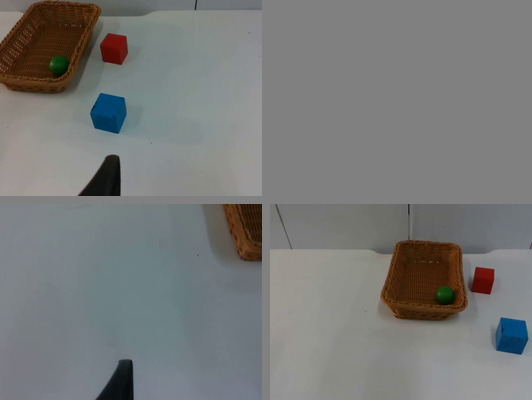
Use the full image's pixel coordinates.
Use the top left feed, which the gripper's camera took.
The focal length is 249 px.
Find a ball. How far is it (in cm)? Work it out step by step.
Pixel: (59, 64)
Opposite edges: (51, 72), (66, 58)
Apparent size = sqrt((66 - 51)^2 + (72 - 58)^2) = 21 px
Real size ≈ 4.4 cm
Distance = focal length * real size / apparent size = 249 * 4.4 / 21 = 52.2 cm
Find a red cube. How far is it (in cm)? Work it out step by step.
Pixel: (114, 48)
Opposite edges: (111, 63), (116, 34)
Apparent size = sqrt((116 - 111)^2 + (63 - 34)^2) = 29 px
Real size ≈ 6.6 cm
Distance = focal length * real size / apparent size = 249 * 6.6 / 29 = 56.7 cm
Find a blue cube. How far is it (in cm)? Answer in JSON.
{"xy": [109, 113], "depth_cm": 42.9}
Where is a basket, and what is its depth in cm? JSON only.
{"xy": [82, 38], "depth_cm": 55.6}
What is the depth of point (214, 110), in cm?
48.0
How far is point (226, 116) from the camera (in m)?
0.469
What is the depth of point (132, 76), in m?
0.556
